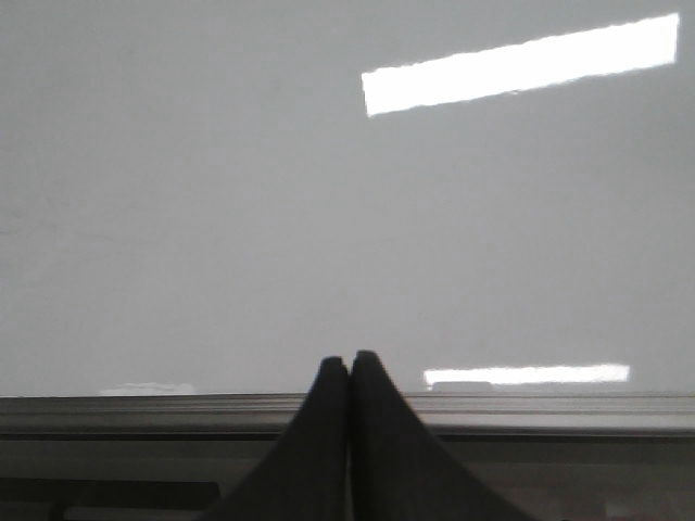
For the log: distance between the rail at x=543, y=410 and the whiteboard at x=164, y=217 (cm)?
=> 25.7 cm
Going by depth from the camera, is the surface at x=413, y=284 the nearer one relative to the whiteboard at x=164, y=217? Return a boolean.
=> true
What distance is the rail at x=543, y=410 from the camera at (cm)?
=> 27.5 cm
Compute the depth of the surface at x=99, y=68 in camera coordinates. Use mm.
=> 397 mm
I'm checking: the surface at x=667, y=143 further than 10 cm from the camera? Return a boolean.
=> true
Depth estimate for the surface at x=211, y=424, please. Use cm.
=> 30.7 cm
